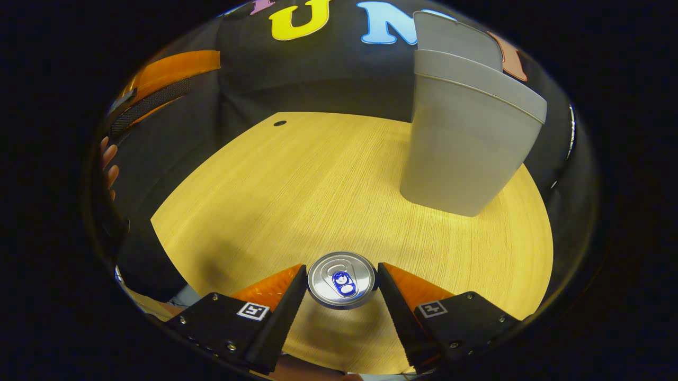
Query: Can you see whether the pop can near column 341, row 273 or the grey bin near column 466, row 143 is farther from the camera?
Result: The grey bin, by depth.
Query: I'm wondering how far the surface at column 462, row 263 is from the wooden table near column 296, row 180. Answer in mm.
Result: That's roughly 344 millimeters.
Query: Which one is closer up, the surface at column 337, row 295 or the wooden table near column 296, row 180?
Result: The nearer one is the surface at column 337, row 295.
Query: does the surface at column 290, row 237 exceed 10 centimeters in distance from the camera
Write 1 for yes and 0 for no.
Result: 1
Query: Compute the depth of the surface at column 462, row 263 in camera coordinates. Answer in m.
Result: The surface at column 462, row 263 sits about 0.188 meters away.
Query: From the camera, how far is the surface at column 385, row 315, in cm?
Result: About 15.4 centimeters.
